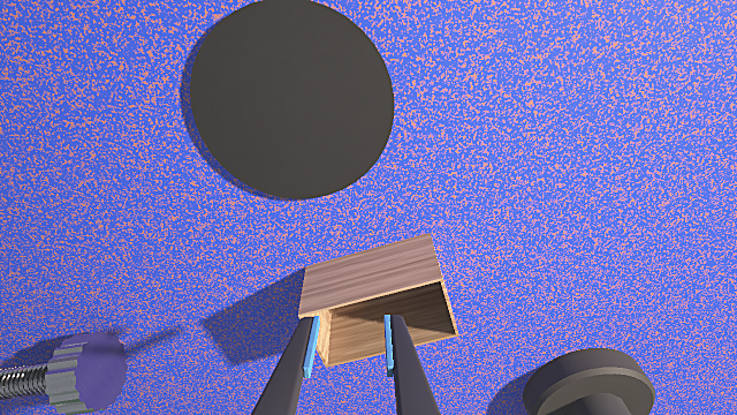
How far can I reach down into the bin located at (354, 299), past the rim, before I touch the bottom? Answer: 41 mm.
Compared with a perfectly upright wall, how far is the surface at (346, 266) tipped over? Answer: 0 deg.
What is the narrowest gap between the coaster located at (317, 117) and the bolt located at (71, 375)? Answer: 144 mm.
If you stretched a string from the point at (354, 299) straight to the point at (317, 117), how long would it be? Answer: 96 mm.
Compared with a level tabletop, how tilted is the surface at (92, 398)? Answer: 90 deg.
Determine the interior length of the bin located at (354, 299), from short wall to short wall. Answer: 76 mm.
